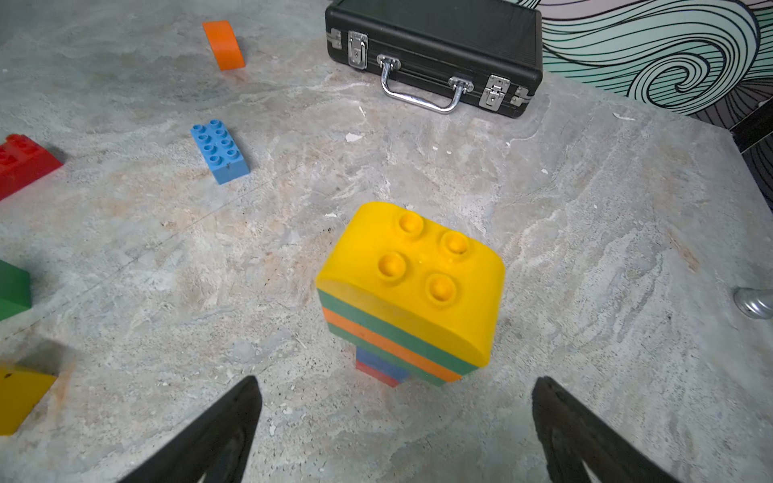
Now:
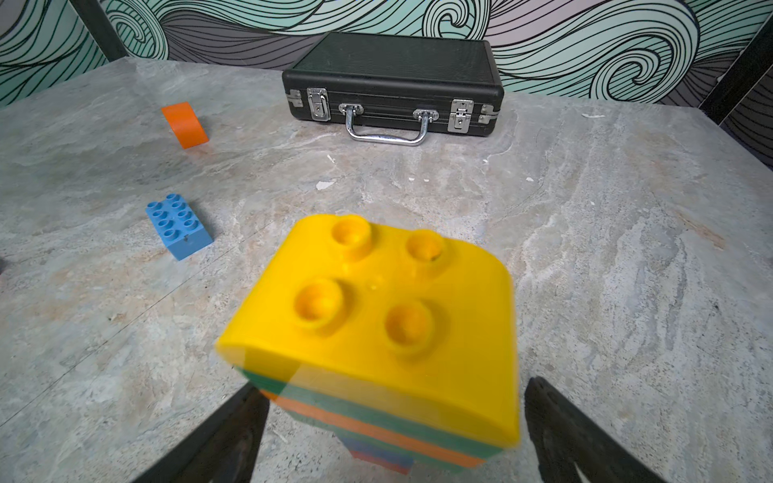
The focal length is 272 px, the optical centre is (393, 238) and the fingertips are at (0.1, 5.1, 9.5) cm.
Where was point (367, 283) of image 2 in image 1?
[416, 258]
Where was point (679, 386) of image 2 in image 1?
[615, 370]
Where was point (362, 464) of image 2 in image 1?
[361, 374]
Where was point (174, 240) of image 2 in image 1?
[218, 166]
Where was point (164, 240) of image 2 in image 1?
[209, 164]
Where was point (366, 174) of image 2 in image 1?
[393, 134]
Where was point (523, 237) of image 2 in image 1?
[525, 225]
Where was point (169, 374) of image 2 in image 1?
[214, 280]
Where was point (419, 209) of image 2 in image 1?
[437, 179]
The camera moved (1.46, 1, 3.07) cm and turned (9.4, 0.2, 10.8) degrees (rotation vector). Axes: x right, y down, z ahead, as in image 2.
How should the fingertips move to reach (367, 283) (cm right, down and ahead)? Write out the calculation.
Same point in image 1: (416, 258)
Lens distortion: small
Without the rotation = (416, 258) rotated by (-9.4, -0.2, -10.8) degrees = (423, 299)
Disparity in x = 423 - 367 = 56 px
Pixels from centre = 423 - 393 = 30 px
Depth = (focal length * move right - pixels from centre * move ahead) / disparity = (272 * 1.46 - 30 * 3.07) / 56 = (397.12 - 92.1) / 56 = 305.02 / 56 = 5.4 cm
Right of the camera = (x - centre x) * depth / focal length = (367 - 393) * 5.4 / 272 = -0.5 cm
Down from the camera = (y - centre y) * depth / focal length = (283 - 238) * 5.4 / 272 = 0.9 cm
From the fingertips = (right, down, depth) - fingertips = (-0.5, 0.9, 5.4) - (0.1, 5.1, 9.5) = (-0.6, -4.2, -4.1) cm
Between the fingers? no
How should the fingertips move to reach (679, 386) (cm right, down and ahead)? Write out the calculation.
Same point in image 1: (615, 370)
Lens distortion: small, but non-square pixels can throw off triangulation
Estimated depth ≈ 18.5 cm
Right of the camera ≈ 19.5 cm
Down from the camera ≈ 9.5 cm
From the fingertips = (right, down, depth) - fingertips = (19.5, 9.5, 18.5) - (0.1, 5.1, 9.5) = (19.4, 4.4, 9.0) cm
Between the fingers? no
